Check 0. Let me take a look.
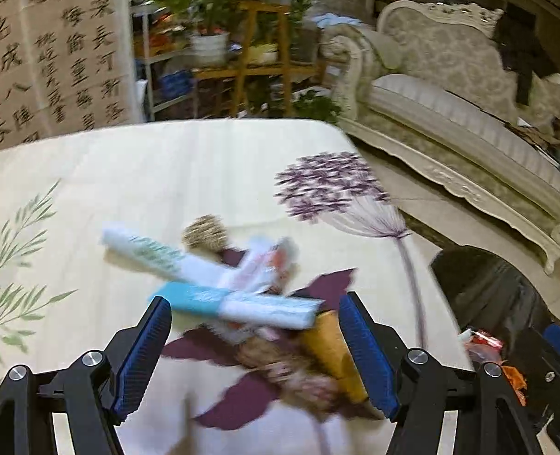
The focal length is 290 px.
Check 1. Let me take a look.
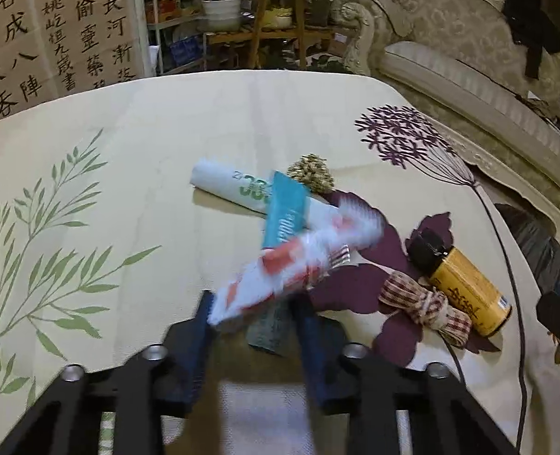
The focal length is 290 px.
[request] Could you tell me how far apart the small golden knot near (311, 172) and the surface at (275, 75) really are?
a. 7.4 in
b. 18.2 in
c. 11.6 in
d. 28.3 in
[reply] a.
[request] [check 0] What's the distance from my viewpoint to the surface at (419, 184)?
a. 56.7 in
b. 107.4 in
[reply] a.
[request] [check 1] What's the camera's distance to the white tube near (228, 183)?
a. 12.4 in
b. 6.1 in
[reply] b.
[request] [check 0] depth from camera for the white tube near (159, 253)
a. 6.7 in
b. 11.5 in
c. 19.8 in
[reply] a.
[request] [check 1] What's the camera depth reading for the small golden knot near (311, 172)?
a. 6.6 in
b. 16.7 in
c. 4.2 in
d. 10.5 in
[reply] a.
